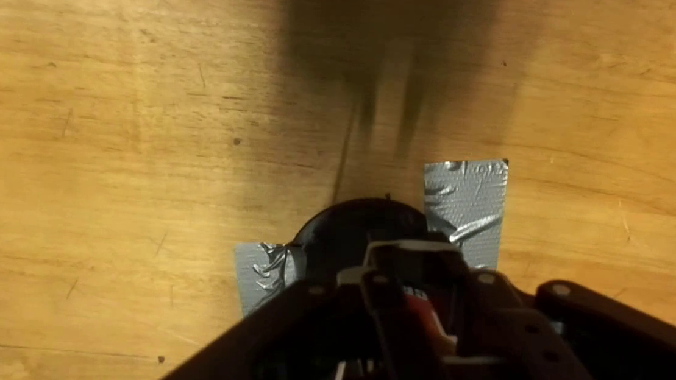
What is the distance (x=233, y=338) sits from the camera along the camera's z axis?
95 mm

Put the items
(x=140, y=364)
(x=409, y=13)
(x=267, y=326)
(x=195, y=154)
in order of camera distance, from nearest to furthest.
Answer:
1. (x=267, y=326)
2. (x=409, y=13)
3. (x=195, y=154)
4. (x=140, y=364)

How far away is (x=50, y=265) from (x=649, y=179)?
365 millimetres

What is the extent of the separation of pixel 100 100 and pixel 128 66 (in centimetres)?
2.5

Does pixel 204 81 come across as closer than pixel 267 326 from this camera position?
No

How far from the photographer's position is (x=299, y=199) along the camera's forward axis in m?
0.26

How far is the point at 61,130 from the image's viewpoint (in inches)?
9.39

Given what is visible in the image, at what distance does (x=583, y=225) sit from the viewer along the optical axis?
0.28 meters

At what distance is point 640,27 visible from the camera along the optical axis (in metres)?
0.23

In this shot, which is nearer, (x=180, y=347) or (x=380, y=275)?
(x=380, y=275)

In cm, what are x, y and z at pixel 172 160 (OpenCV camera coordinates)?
(-9.3, -1.7, 24.8)

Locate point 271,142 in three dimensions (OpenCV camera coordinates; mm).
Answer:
(-37, -26, 246)

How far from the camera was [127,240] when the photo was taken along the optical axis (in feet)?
0.88

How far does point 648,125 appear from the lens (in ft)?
0.82

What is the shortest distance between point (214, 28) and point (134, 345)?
221 mm

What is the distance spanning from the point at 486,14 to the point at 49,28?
0.21m

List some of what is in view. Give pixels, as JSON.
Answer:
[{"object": "pale rubber band", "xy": [414, 245]}]

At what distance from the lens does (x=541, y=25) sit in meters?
0.23
